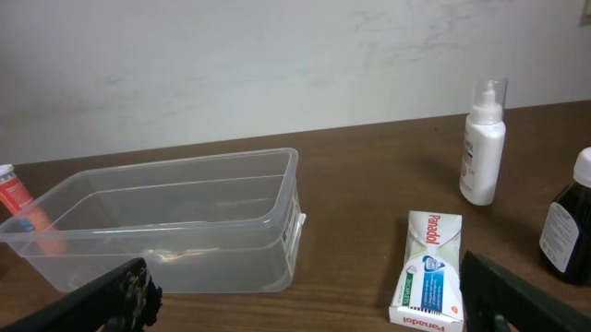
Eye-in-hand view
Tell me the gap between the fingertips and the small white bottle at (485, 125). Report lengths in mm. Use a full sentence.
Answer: The straight-line distance between the gripper tips and the small white bottle at (485, 125) is 297 mm.
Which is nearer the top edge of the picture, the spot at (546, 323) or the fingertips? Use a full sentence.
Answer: The fingertips are closer to the top edge than the spot at (546, 323).
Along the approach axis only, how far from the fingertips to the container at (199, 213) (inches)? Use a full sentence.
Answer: The fingertips would draw level with the container at (199, 213) after a forward move of 10.7 in.
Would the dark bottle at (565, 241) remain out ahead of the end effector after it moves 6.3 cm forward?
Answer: Yes
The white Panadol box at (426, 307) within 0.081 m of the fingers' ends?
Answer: No
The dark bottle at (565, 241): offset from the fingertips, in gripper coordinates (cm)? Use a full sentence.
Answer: Move 21.6 cm to the right, 8.2 cm down and 12.0 cm forward.
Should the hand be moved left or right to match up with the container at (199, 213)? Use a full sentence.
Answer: To bring the tool in line with the container at (199, 213), nudge it left.
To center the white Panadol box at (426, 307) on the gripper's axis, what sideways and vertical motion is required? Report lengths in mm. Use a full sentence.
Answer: Move the gripper 98 mm to the right and 116 mm down.
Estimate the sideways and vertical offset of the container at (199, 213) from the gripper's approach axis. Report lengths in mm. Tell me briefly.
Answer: It's 129 mm to the left and 158 mm down.
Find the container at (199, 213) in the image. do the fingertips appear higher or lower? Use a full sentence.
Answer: The fingertips are lower in the image.
